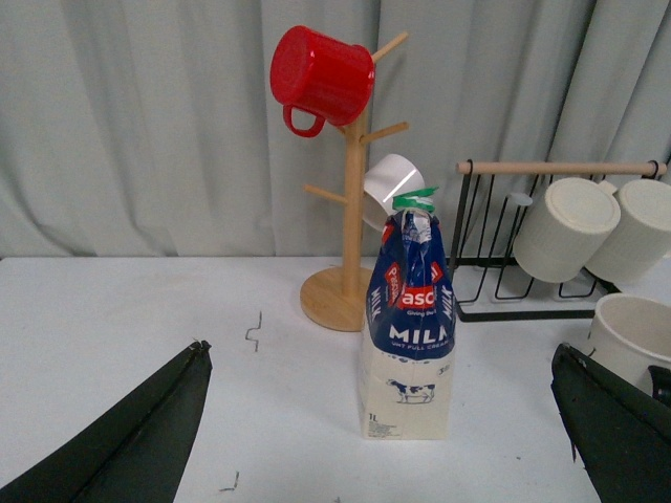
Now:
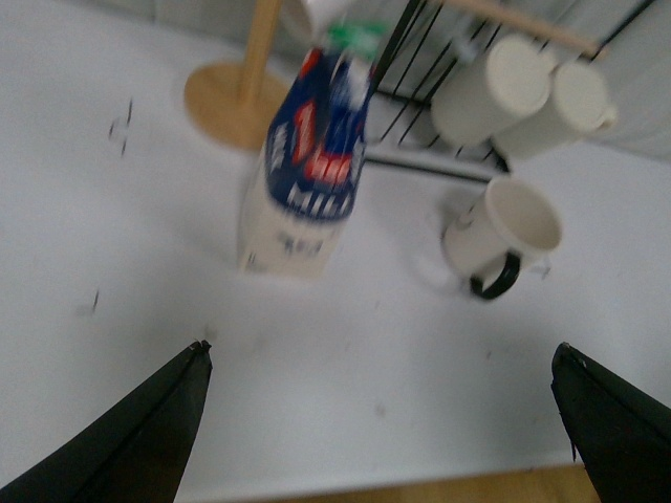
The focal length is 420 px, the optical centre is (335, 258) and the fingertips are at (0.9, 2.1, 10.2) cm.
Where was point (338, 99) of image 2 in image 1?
[410, 242]
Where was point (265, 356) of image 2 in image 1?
out of view
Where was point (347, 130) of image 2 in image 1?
[422, 262]
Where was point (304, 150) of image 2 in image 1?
[396, 295]
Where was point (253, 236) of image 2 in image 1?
[369, 391]
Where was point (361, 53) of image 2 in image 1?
[421, 208]
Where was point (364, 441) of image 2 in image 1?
out of view
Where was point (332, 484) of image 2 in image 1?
out of view
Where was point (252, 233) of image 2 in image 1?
[368, 388]
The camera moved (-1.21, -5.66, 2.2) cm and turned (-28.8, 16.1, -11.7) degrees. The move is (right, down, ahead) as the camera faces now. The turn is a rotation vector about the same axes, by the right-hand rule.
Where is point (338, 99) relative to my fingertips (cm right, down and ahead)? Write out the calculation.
Match in image 1: (410, 242)
Lens distortion: small
Without the rotation = (410, 242) rotated by (28.8, -16.1, 11.7) degrees = (318, 14)
Parallax in y = 14 - 99 = -85 px
Pixels from centre = 14 - 258 = -244 px
Depth = (focal length * move down - pixels from centre * move ahead) / parallax = (420 * (-5.66) - (-244) * 2.2) / (-85) = (-2377.2 - (-536.8)) / (-85) = -1840.4 / (-85) = 21.7 cm
Right of the camera = (x - centre x) * depth / focal length = (338 - 335) * 21.7 / 420 = 0.2 cm
Down from the camera = (y - centre y) * depth / focal length = (99 - 258) * 21.7 / 420 = -8.2 cm
From the fingertips = (right, down, depth) - fingertips = (0.2, -8.2, 21.7) - (0.9, 2.1, 10.2) = (-0.7, -10.3, 11.5) cm
Between the fingers? no
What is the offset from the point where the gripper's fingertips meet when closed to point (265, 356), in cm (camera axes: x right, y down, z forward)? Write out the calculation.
Match in image 1: out of view, so can't triangulate
Estimated depth: about 34.0 cm
Right of the camera = (x - centre x) * depth / focal length = (265 - 335) * 34.0 / 420 = -5.7 cm
Down from the camera = (y - centre y) * depth / focal length = (356 - 258) * 34.0 / 420 = 7.9 cm
From the fingertips = (right, down, depth) - fingertips = (-5.7, 7.9, 34.0) - (0.9, 2.1, 10.2) = (-6.6, 5.8, 23.8) cm
Between the fingers? no
